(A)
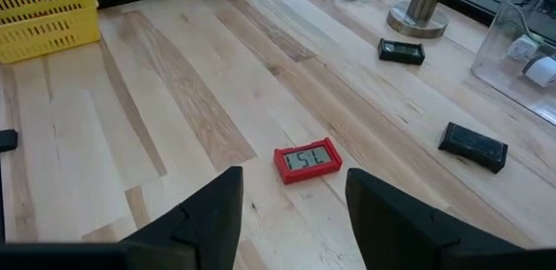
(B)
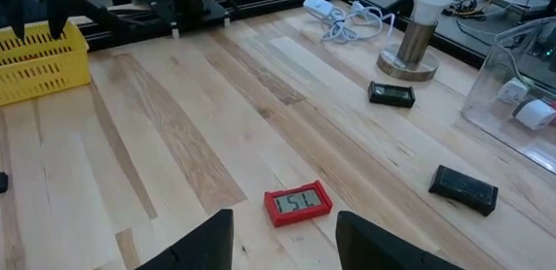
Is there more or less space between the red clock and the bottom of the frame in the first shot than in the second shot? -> More
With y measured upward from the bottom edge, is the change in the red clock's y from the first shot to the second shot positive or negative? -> Negative
